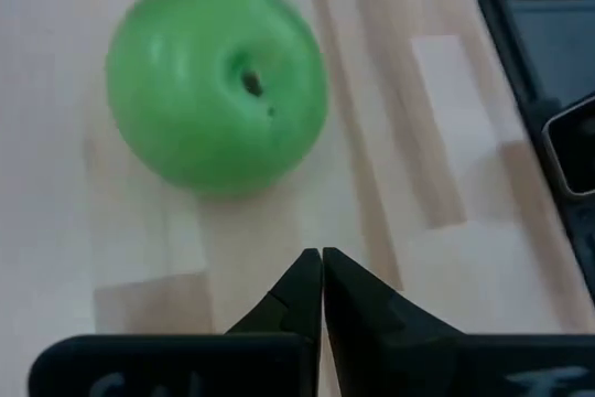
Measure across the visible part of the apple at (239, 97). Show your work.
Physical size: about 7.3 cm
Opposite edges: (108, 97), (326, 97)
Apparent size = 326 - 108 = 218 px
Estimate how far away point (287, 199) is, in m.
0.168
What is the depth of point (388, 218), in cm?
17.3
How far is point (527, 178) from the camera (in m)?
0.192
